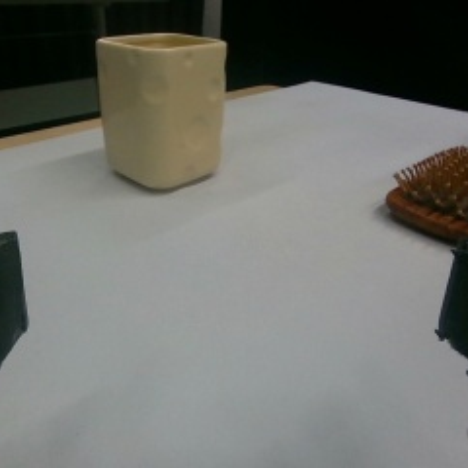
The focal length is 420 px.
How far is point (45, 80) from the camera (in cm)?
172.8
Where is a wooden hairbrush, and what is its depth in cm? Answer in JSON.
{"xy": [467, 194], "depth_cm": 29.3}
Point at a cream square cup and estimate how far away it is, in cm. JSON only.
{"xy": [162, 67], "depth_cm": 29.5}
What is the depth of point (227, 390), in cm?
18.2
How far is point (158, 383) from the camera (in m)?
0.184
